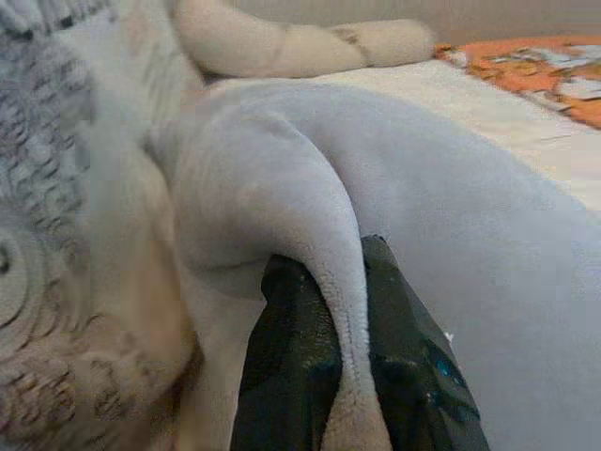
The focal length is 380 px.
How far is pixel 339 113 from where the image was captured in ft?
0.428

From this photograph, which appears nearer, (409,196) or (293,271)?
(293,271)

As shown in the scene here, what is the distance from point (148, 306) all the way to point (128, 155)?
136mm

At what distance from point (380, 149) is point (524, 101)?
905 mm

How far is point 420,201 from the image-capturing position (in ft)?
0.378

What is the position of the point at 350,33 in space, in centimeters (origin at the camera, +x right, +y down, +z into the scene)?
(13.1, -53.6, 105.4)

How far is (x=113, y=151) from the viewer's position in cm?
28.7

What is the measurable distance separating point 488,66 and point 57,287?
3.687 feet

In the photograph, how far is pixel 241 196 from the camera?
0.090m

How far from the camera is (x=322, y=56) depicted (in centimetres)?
99.9

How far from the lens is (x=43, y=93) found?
0.211 metres

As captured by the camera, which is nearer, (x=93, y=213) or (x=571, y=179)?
(x=93, y=213)

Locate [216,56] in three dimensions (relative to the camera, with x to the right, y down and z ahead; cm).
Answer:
(-21.2, -41.6, 93.2)

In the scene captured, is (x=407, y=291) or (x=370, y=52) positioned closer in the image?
(x=407, y=291)

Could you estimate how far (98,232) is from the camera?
22.9 cm

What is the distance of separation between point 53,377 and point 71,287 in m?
0.047

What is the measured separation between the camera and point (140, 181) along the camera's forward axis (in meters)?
0.313
